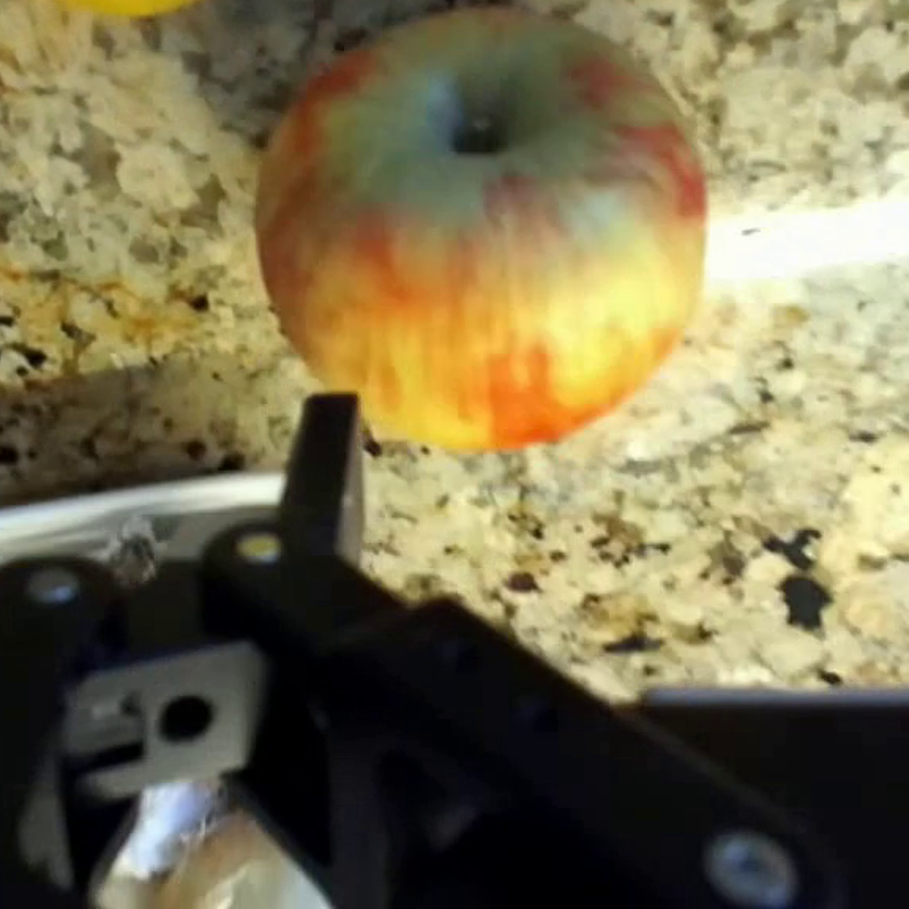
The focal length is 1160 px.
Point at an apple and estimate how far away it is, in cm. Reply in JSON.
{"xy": [482, 172], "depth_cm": 18.1}
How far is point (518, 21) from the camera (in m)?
0.202
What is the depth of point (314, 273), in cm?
18.5
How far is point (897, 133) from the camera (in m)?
0.249
